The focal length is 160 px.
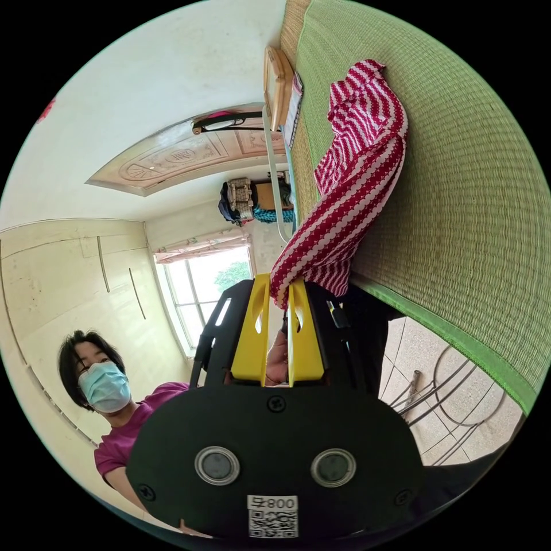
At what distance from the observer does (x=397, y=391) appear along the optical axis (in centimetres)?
70.8

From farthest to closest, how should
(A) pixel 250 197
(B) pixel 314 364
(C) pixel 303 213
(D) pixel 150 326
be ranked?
(D) pixel 150 326 > (A) pixel 250 197 > (C) pixel 303 213 > (B) pixel 314 364

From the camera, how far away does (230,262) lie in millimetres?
2797

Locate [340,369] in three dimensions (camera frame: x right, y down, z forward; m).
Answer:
(0.027, 0.038, 0.060)

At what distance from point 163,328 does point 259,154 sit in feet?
11.19

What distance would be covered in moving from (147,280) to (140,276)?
19.7 centimetres

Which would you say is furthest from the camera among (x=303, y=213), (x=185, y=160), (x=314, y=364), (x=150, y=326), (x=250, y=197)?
(x=150, y=326)

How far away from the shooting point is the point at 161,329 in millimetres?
2668

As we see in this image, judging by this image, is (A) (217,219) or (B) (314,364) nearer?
(B) (314,364)

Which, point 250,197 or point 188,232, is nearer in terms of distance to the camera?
point 250,197

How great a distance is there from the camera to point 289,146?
1.861 feet

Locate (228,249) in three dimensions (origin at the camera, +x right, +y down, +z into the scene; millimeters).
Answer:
(-821, -503, 2571)

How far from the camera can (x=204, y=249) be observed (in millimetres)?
2549

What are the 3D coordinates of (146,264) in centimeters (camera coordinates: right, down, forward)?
(-250.5, -30.6, 246.6)

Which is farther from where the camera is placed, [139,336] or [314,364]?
[139,336]

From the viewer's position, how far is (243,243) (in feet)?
8.38

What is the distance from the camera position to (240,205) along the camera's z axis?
1779 mm

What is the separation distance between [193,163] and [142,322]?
2602mm

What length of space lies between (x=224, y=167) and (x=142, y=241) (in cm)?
221.7

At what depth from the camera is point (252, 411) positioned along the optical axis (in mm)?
42

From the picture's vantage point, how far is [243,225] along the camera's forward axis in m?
2.50

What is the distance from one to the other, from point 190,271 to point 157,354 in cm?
174.9

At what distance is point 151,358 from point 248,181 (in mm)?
3248
